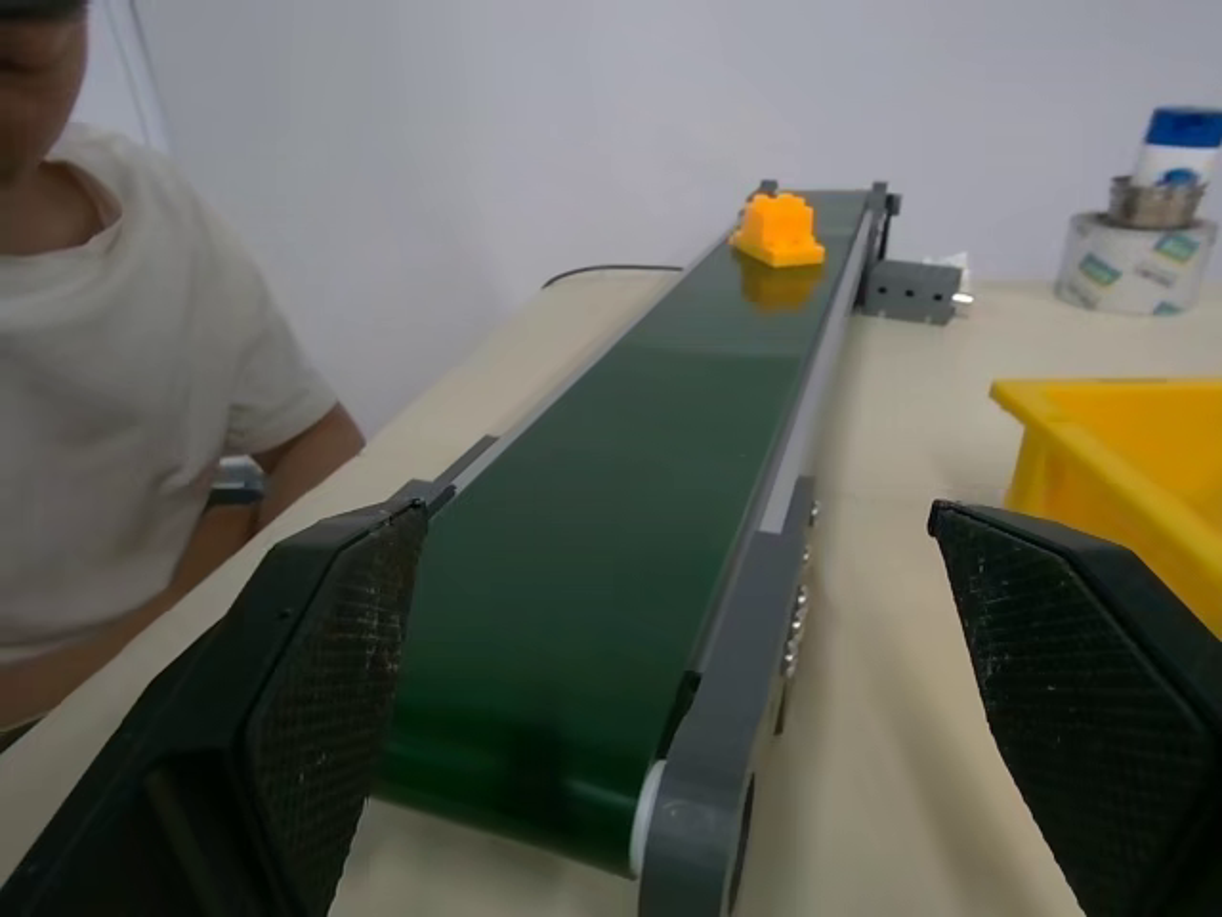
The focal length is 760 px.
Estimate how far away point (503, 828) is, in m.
0.135
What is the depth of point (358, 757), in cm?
7.8
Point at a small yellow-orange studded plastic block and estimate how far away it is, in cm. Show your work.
Location: (774, 234)
Opposite edges: (778, 195), (778, 266)
Size in pixels = 266 - 195 = 71 px
True size ~ 4.4 cm
Depth = focal length * true size / size in pixels = 760 * 4.4 / 71 = 47.1 cm
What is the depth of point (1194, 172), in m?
0.511
